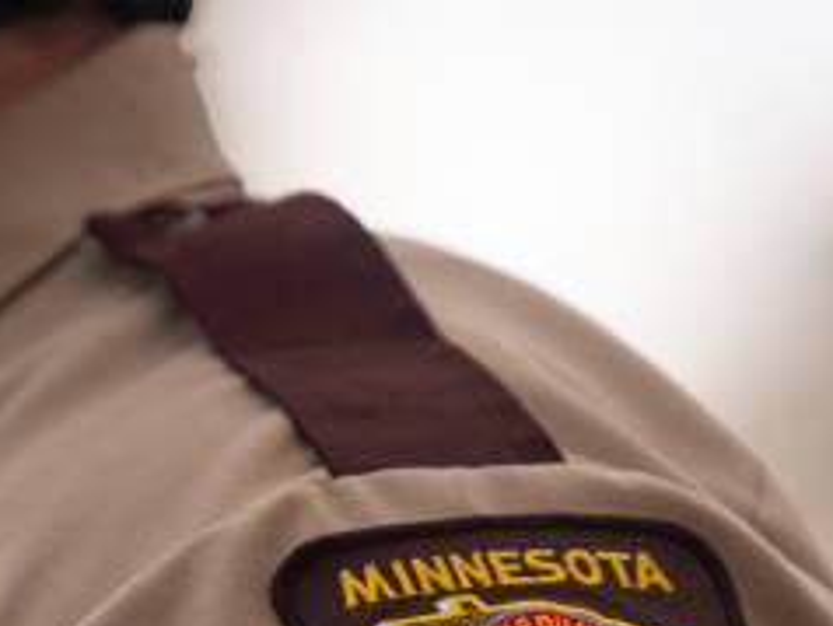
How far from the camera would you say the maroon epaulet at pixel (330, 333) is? approximately 122.0 centimeters
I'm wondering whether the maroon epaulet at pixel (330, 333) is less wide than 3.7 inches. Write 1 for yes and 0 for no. 1
